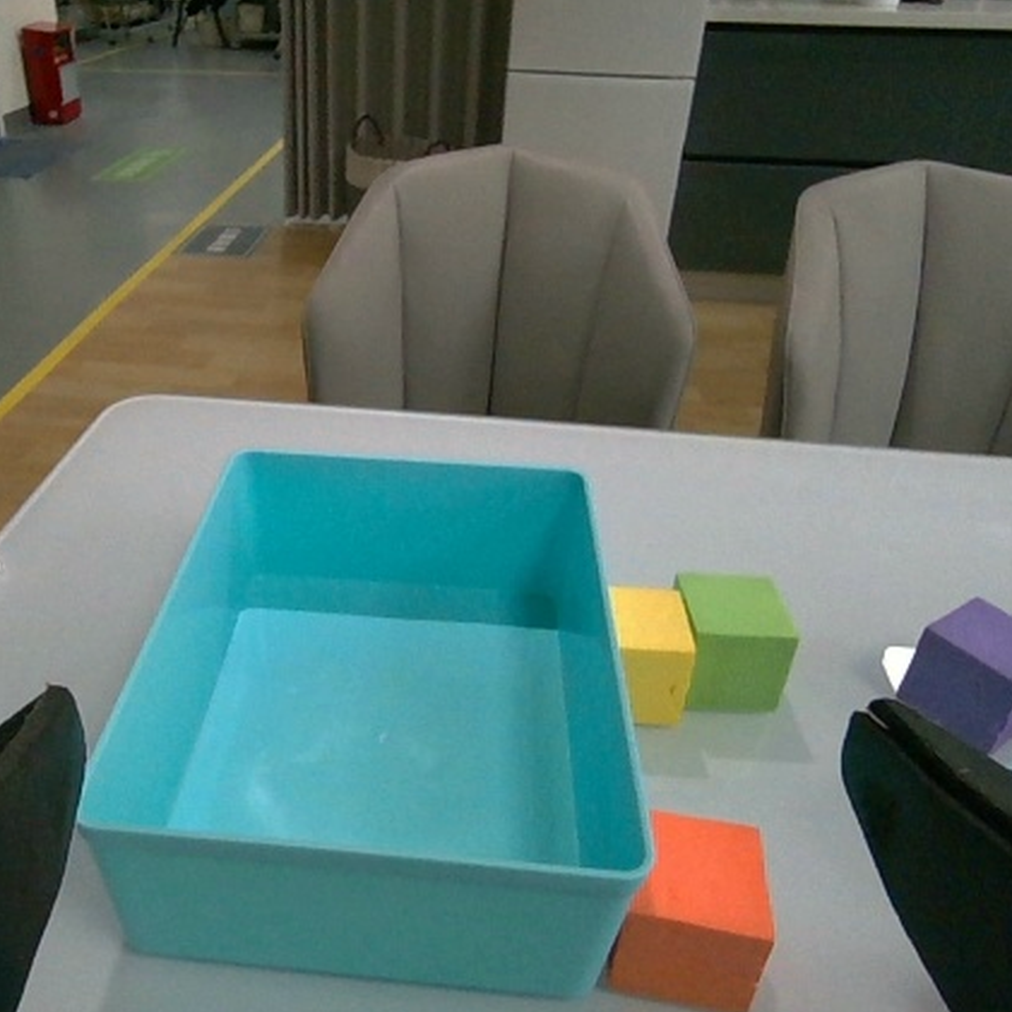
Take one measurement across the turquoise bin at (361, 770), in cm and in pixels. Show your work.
Physical span ≈ 23.6 cm
Opposite edges: (123, 688), (633, 741)
Span in pixels = √((633 - 123)² + (741 - 688)²) = 513 px
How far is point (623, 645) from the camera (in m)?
0.546
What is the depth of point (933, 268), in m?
0.990
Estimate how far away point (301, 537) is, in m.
0.677
